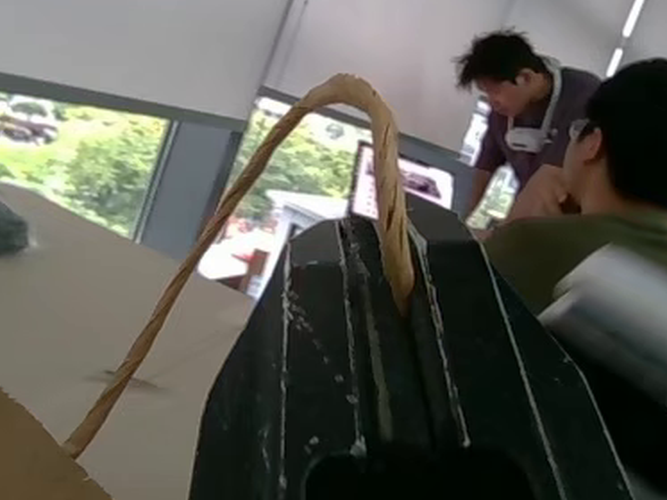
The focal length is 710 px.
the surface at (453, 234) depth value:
0.08 meters.
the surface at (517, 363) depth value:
0.06 meters.
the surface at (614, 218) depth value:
1.02 meters.
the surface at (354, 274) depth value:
0.07 meters.
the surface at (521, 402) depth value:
0.06 meters.
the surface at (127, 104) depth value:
1.21 meters.
